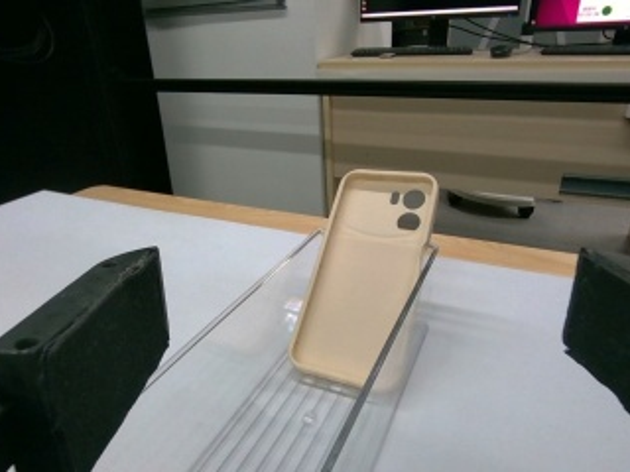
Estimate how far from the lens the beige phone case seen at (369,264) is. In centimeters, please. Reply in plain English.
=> In this image, the depth of the beige phone case seen at (369,264) is roughly 32.4 cm.
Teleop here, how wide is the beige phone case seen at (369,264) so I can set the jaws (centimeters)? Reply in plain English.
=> The width across the beige phone case seen at (369,264) works out to 7.6 cm.
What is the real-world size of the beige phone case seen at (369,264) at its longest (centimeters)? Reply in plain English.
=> The overall length of the beige phone case seen at (369,264) works out to 16.7 cm.
